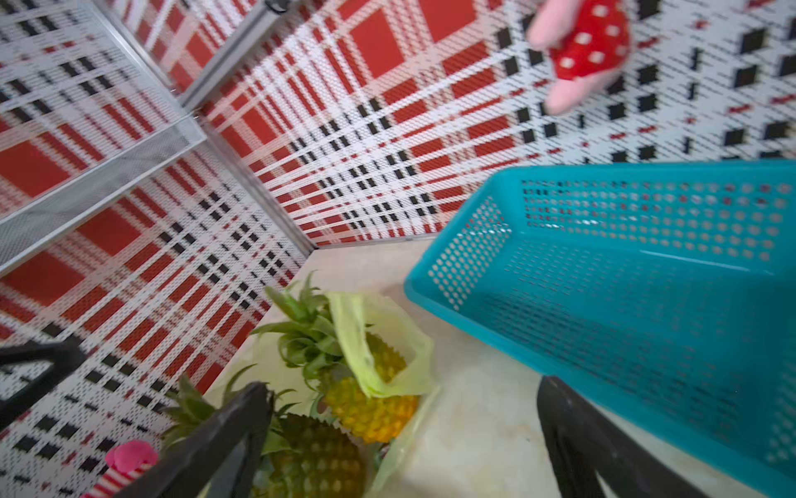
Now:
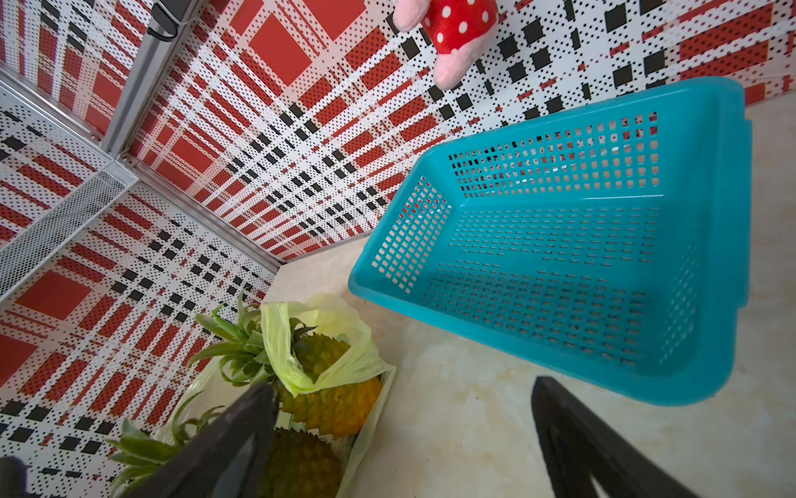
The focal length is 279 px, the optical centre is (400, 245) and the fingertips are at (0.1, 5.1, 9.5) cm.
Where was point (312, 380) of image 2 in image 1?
[384, 384]
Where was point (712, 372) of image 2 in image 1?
out of view
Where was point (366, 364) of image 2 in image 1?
[425, 377]
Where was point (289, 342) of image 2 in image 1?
[364, 338]
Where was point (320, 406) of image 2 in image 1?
[363, 407]
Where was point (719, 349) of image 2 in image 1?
out of view
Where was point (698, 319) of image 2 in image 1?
out of view
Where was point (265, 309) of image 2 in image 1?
[335, 296]
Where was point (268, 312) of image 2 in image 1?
[340, 300]
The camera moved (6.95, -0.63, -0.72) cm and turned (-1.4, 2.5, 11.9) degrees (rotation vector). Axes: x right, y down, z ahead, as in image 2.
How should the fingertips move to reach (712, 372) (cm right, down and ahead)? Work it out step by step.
Same point in image 1: out of view, so can't triangulate
Estimated depth ≈ 14.2 cm
Right of the camera ≈ 16.0 cm
Down from the camera ≈ 6.1 cm
Offset = (right, down, depth) − fingertips = (16.0, 6.1, 14.2) − (0.1, 5.1, 9.5) = (15.9, 1.0, 4.7) cm
Between the fingers? no
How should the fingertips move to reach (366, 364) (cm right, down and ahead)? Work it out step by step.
Same point in image 1: (425, 377)
Lens distortion: small
Corrected for the turn = (425, 377) rotated by (1.4, -2.5, -11.9) degrees = (438, 362)
Shift in x = 438 − 366 = 72 px
Pixels from centre = 438 − 400 = 38 px
Depth = (focal length × move right − pixels from centre × move ahead) / shift = (279 × 6.95 − 38 × (-0.72)) / 72 = (1939.05 − (-27.36)) / 72 = 1966.41 / 72 = 27.3 cm
Right of the camera ≈ -3.3 cm
Down from the camera ≈ 10.9 cm
Offset = (right, down, depth) − fingertips = (-3.3, 10.9, 27.3) − (0.1, 5.1, 9.5) = (-3.4, 5.8, 17.8) cm
Between the fingers? no
